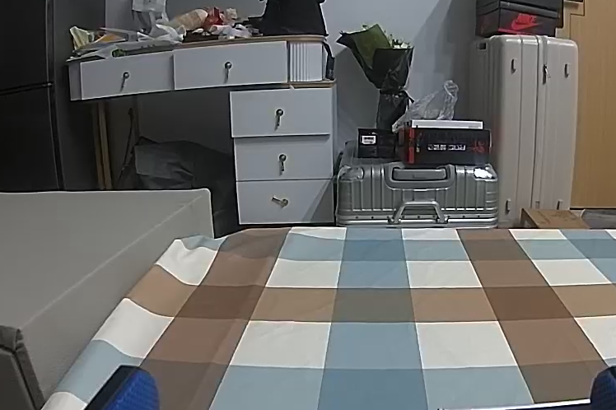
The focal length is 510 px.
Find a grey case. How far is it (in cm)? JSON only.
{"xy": [375, 192], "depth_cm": 143.5}
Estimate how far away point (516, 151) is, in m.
1.603
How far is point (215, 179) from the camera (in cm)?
183.6
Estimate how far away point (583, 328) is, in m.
0.359
